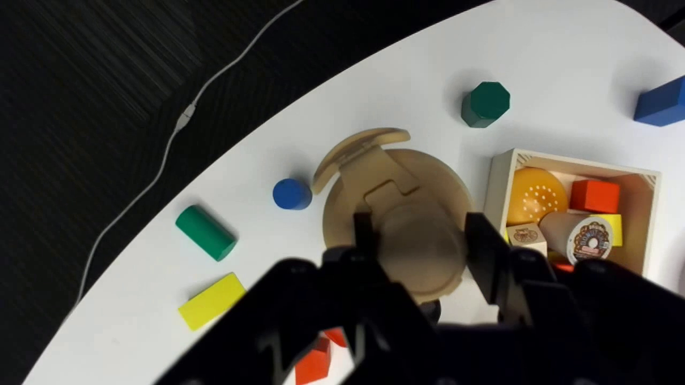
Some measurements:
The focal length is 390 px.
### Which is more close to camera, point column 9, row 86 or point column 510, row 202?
Point column 510, row 202.

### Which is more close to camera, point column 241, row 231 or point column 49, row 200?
Point column 241, row 231.

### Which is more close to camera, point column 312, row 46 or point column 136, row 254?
Point column 136, row 254.

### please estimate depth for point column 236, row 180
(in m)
Roughly 0.433 metres.

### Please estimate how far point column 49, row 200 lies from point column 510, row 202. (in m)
Roughly 1.432 metres.

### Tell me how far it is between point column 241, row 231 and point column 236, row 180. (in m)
Roughly 0.056 metres.

